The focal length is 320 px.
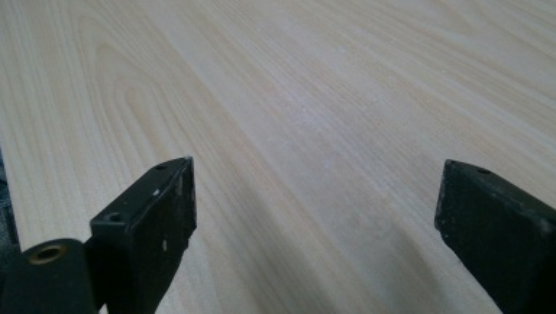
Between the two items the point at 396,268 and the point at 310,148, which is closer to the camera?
the point at 396,268

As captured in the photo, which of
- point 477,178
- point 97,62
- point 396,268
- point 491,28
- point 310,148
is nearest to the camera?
point 477,178

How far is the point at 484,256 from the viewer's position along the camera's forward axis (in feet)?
0.242

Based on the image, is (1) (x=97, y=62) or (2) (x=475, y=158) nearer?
(2) (x=475, y=158)

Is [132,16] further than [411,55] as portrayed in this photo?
Yes

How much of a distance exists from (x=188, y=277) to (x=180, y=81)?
10.5 cm

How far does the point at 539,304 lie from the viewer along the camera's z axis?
6.2 centimetres

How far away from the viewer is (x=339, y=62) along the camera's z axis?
6.59 inches

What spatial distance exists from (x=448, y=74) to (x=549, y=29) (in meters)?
0.063

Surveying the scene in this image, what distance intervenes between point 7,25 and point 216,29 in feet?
0.530

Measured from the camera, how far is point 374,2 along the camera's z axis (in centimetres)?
18.8

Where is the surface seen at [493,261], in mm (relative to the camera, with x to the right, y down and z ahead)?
(49, 24, 71)

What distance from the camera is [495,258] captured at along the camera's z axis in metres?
0.070

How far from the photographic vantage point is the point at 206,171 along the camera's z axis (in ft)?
0.477

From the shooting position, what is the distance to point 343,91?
0.157 metres

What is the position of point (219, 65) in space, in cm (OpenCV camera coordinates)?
(-3.3, -5.2, 17.8)

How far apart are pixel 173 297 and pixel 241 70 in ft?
0.381

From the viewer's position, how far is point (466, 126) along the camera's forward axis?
13.8cm

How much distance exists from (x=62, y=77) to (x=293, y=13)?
0.146 m

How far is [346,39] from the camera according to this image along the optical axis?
0.175 m

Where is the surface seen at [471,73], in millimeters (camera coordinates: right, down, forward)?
(96, -42, 152)

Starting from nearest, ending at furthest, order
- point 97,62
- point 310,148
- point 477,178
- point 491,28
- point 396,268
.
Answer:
1. point 477,178
2. point 396,268
3. point 310,148
4. point 491,28
5. point 97,62

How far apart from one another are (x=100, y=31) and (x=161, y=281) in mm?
198
